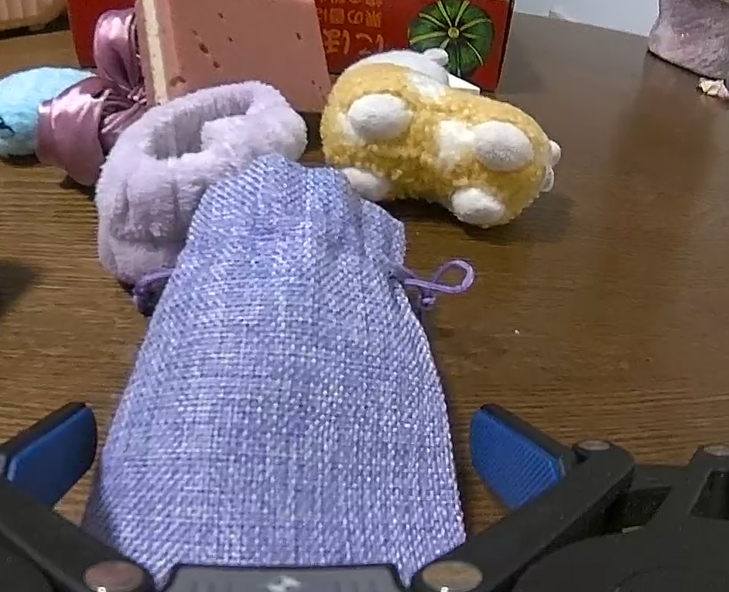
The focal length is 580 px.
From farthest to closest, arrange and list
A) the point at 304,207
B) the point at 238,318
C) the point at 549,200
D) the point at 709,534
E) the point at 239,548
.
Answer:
1. the point at 549,200
2. the point at 304,207
3. the point at 238,318
4. the point at 239,548
5. the point at 709,534

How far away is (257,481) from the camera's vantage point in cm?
12.1

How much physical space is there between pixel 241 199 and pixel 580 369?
0.428ft

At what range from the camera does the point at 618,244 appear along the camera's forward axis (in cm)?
25.9

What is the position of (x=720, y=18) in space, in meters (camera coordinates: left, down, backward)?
(-0.407, -0.295, -0.493)

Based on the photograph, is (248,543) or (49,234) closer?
(248,543)

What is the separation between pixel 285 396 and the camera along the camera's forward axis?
0.132 meters

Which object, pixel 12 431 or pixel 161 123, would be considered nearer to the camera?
pixel 12 431

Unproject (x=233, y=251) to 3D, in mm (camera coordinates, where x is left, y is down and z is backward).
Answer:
(35, -12, -151)

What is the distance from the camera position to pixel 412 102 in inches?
9.00

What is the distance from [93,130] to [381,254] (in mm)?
144

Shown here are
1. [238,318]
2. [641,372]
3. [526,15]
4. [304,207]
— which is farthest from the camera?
[526,15]

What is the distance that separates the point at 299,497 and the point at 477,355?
0.312 feet

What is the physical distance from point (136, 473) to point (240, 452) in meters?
0.025

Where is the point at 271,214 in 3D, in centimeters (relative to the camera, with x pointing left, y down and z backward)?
(2.5, -2.2, -15.6)

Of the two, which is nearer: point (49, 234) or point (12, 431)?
point (12, 431)

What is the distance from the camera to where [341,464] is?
13.1 centimetres

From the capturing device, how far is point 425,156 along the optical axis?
0.766 feet

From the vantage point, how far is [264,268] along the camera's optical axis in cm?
14.6

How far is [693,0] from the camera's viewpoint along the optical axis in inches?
19.58

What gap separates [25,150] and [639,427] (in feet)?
1.049

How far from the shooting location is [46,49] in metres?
0.442

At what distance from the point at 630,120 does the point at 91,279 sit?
377 millimetres
